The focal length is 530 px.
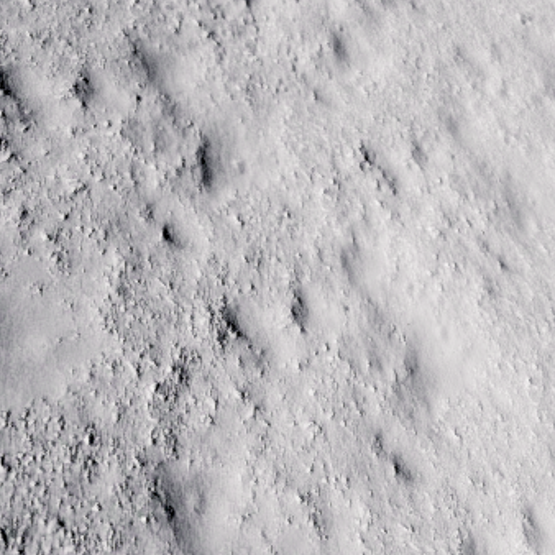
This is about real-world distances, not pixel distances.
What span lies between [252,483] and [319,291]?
107 inches

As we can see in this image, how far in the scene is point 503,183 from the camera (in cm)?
1042

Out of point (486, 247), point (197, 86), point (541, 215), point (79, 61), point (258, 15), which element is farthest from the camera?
point (541, 215)

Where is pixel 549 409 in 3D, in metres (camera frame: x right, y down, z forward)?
(3.87, 1.90, 8.81)

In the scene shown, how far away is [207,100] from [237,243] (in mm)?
2333

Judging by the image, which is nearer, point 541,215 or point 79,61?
point 79,61

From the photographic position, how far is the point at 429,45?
11.1 metres

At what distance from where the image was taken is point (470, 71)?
1138 cm

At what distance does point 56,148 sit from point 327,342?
4.31m

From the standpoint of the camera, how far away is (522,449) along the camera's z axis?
830cm

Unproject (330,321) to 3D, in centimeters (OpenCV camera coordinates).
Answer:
(65, 56, 747)

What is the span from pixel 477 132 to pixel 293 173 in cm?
450

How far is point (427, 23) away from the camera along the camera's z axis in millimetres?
11368

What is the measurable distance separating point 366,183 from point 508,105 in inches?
177

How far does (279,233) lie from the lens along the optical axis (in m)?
7.52

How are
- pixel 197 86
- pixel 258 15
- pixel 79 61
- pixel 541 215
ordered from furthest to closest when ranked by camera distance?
pixel 541 215 > pixel 258 15 > pixel 197 86 > pixel 79 61

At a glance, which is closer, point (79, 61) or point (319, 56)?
point (79, 61)

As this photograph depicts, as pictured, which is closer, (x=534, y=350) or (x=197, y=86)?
(x=197, y=86)

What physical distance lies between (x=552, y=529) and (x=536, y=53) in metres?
9.77

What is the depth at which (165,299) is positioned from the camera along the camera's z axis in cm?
619

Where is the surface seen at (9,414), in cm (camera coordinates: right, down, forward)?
(-259, 132, 478)

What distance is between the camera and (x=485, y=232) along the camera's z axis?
382 inches

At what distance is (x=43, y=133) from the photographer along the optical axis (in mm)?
5921
